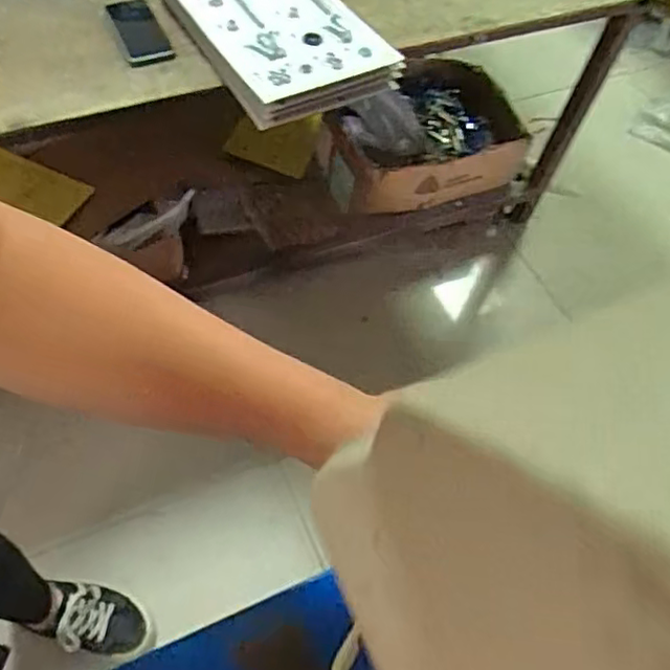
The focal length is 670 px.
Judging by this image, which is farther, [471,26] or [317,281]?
[317,281]

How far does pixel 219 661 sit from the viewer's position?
0.42m

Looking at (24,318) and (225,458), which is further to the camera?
(225,458)

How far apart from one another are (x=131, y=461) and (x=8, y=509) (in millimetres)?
263

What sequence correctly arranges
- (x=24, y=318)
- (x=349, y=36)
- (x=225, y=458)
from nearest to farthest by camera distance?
(x=24, y=318)
(x=349, y=36)
(x=225, y=458)

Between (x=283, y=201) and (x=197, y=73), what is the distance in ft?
2.50

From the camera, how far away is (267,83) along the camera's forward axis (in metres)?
0.96

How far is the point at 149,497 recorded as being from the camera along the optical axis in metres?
1.42

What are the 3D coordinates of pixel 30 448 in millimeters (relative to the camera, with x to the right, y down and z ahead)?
(-654, 240, 1434)

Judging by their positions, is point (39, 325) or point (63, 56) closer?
point (39, 325)

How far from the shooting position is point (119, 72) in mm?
1006

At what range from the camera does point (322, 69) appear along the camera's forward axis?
3.275ft

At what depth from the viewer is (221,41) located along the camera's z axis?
1019 mm

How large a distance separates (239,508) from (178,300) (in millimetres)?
1082

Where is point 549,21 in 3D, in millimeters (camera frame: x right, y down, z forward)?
(435, -639, 1326)

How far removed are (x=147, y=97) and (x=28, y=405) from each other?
78.7 cm

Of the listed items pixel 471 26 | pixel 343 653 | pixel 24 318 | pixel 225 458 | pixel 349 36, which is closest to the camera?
pixel 24 318

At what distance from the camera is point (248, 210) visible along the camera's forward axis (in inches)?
69.62

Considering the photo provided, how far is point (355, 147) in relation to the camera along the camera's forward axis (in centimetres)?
164.4

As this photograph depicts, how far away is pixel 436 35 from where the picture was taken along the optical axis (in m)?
1.20

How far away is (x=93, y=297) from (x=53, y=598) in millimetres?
1053

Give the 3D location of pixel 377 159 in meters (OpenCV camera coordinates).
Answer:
(0.105, -0.441, 1.646)

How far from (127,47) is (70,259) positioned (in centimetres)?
85.2
